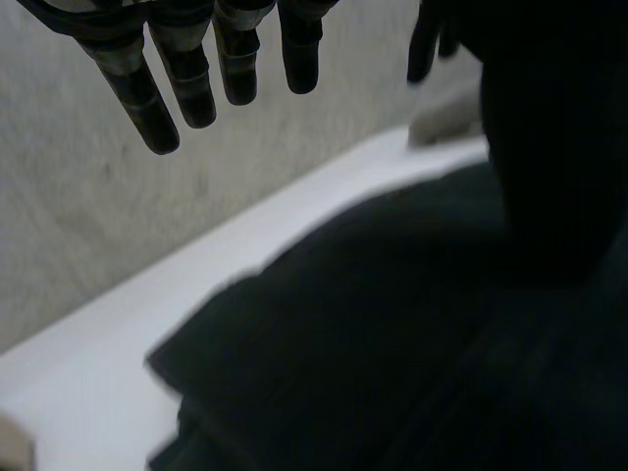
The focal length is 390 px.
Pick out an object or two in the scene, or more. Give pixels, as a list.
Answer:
- cloth (393, 334)

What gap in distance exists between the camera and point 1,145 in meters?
0.465

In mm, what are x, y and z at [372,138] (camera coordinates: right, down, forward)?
(123, -215, 827)

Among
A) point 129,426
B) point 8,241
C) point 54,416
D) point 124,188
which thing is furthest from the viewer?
point 124,188

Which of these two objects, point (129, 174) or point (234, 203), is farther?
point (234, 203)

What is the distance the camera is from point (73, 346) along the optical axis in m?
0.394

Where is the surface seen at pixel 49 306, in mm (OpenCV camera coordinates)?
(-350, 90, 504)

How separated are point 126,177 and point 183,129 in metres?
0.117

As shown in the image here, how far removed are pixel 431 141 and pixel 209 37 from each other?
38.9 cm

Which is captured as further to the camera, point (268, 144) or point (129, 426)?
point (268, 144)

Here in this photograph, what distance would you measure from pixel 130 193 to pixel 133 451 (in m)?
0.427

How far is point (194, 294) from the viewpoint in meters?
0.392

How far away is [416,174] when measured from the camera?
0.468 meters

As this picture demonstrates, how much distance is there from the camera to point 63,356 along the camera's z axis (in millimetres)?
379

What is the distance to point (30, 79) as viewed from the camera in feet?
1.572

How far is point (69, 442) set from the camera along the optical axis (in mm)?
242

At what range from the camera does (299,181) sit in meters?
0.716

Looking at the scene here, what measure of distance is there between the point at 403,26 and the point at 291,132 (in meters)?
0.434
